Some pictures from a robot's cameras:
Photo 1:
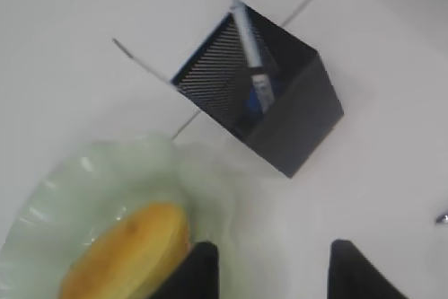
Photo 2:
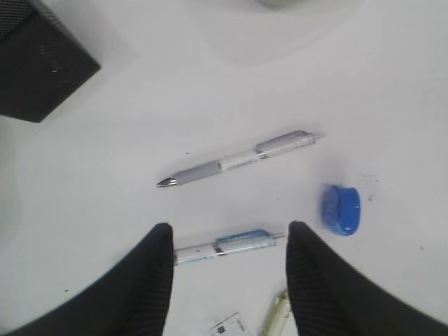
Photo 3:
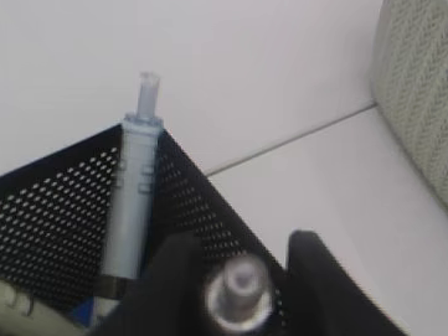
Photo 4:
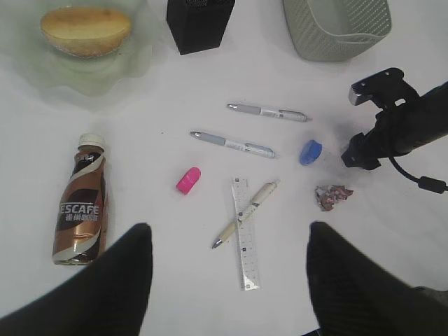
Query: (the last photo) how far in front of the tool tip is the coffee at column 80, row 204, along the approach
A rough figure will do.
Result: 0.26 m.
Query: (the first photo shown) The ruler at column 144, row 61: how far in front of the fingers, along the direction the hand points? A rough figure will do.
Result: 0.34 m.
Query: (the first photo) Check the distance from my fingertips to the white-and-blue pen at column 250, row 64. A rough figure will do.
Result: 0.20 m.
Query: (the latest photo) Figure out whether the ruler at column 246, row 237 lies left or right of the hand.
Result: Right.
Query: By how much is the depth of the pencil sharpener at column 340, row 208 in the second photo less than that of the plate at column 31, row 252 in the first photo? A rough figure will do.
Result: 0.10 m.
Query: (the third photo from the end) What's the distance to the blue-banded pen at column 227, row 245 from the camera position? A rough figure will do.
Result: 0.29 m.
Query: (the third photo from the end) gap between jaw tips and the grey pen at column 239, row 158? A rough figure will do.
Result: 0.17 m.
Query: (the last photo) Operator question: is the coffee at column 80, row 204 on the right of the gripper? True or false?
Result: False.
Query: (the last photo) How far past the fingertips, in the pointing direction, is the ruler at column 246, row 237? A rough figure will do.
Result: 0.32 m.
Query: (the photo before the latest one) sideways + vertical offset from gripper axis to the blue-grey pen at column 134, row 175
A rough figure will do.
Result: 0.03 m left, 0.00 m up.
